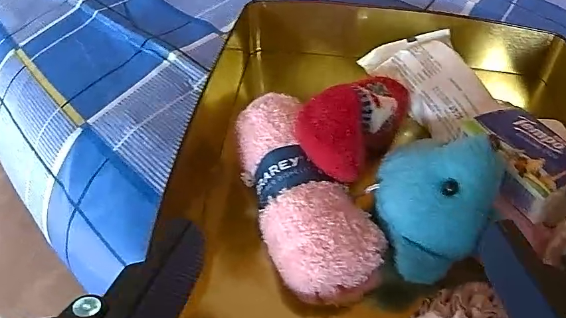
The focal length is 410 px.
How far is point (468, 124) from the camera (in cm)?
23.6
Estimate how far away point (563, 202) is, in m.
0.20
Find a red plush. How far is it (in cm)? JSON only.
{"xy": [351, 121], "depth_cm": 21.9}
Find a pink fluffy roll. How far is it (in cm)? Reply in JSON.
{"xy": [325, 247], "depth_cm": 17.8}
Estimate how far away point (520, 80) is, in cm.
35.4
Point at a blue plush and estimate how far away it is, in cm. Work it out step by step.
Location: (436, 192)
Edges: (376, 216), (492, 206)
Span in the image = √((492 - 376)² + (216 - 206)²) = 116 px
Real span ≈ 5.9 cm
Distance from the camera = focal length · real span / span in the image = 410 · 5.9 / 116 = 20.9 cm
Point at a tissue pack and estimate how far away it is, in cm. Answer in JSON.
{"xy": [547, 172], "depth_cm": 19.6}
